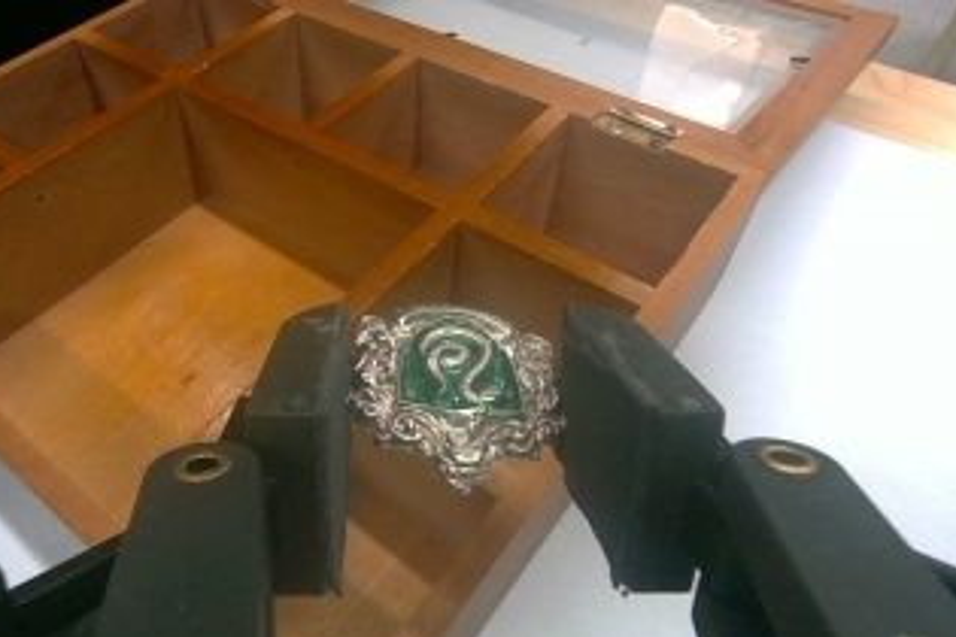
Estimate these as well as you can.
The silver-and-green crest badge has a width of 3.1 cm.
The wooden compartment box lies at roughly 23.5 cm from the camera.
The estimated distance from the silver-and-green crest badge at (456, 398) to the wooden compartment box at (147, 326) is 17.7 cm.
